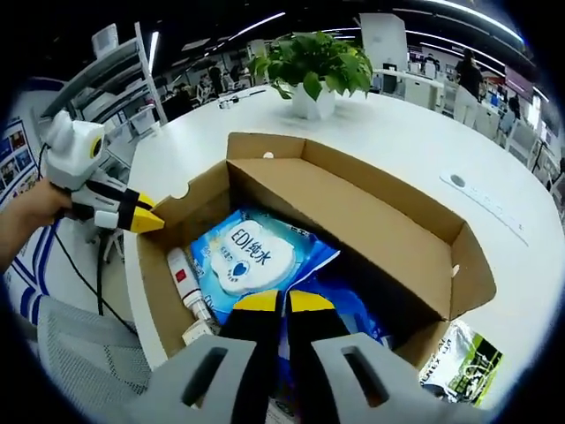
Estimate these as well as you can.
Query: Who's farther from the camera here, the potted plant near (313, 66) or the red label near (184, 276)?
A. the red label
B. the potted plant
Result: B
Query: Measure the potted plant near (313, 66) to the open cardboard shoe box near (353, 216), straight line.
A. 43.6 centimeters
B. 73.7 centimeters
Result: A
Query: What's farther from the viewpoint: the spot at pixel (395, 210) or the open cardboard shoe box near (353, 216)?
A. the open cardboard shoe box near (353, 216)
B. the spot at pixel (395, 210)
Result: B
Query: What is the distance between the camera and the spot at pixel (206, 293)?
A. 9.2 centimeters
B. 14.9 centimeters
Result: B
Query: does the spot at pixel (217, 87) exceed 330 centimeters in distance from the camera
A. Yes
B. No
Result: A
